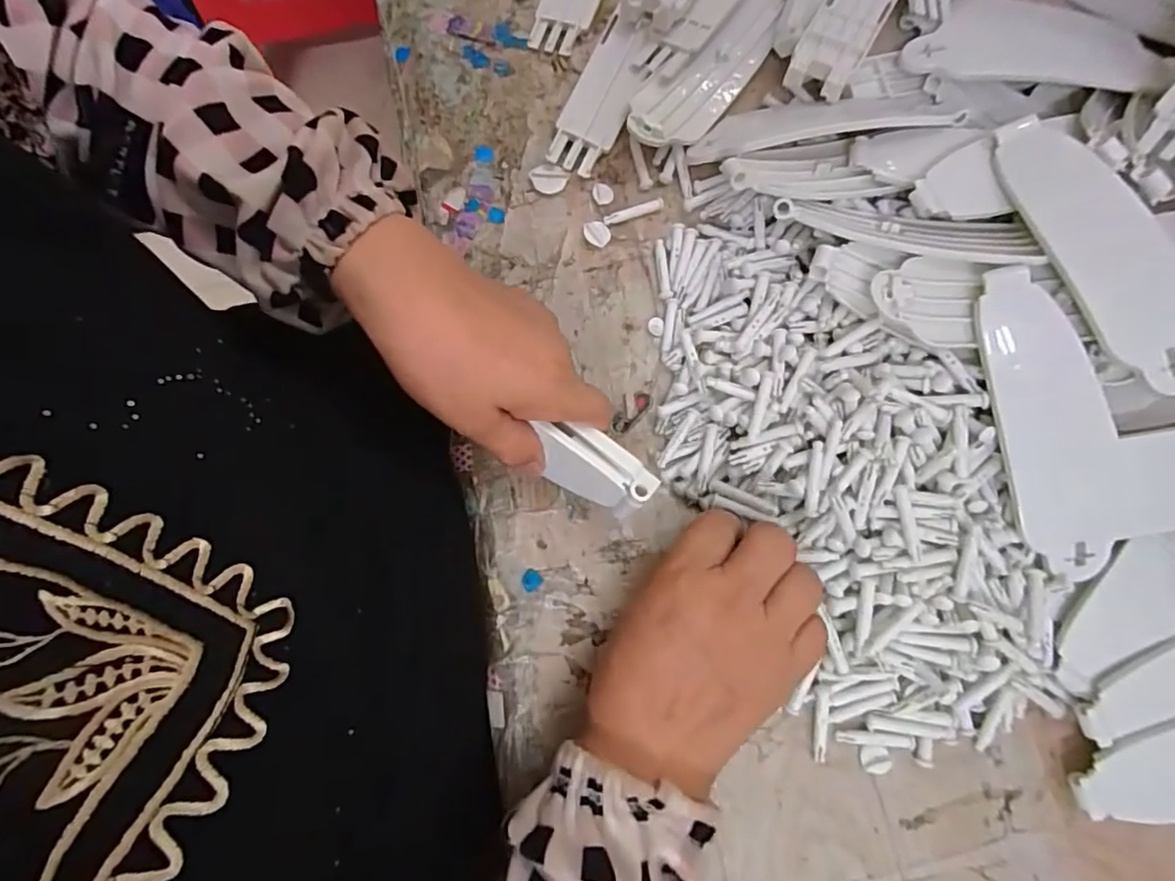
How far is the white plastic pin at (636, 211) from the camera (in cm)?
37.3
